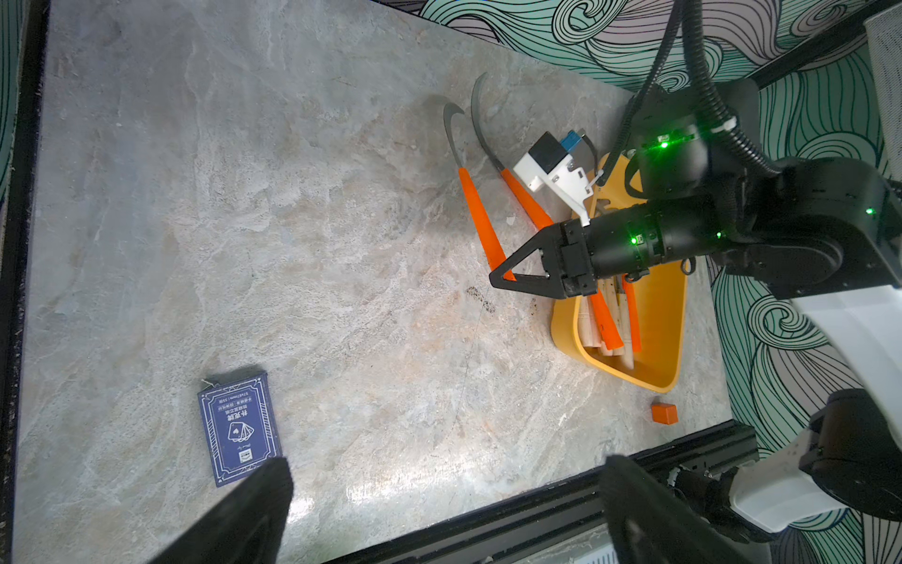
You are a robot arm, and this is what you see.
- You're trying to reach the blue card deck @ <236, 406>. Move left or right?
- The answer is left.
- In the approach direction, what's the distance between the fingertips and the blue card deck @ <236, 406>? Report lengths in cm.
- Roughly 17.9 centimeters ahead of the tips.
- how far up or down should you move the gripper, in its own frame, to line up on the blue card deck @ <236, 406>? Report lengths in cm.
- Move the gripper 16.3 centimeters down.
